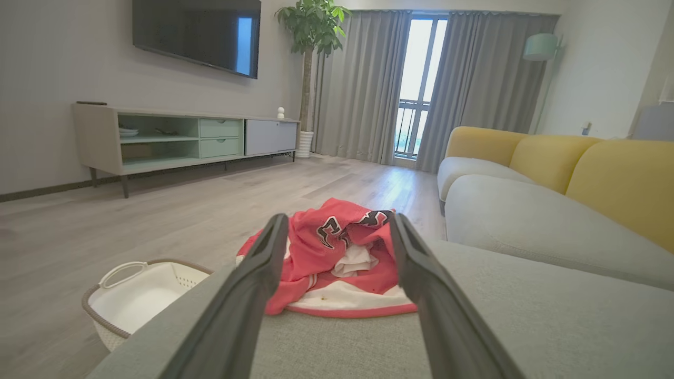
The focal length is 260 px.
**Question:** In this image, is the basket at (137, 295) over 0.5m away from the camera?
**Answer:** yep

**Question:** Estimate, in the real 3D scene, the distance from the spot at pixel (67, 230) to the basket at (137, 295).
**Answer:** 0.77m

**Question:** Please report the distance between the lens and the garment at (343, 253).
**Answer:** 0.33m

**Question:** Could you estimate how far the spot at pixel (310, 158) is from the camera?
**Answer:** 3.45m

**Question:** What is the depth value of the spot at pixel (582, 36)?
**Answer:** 2.18m

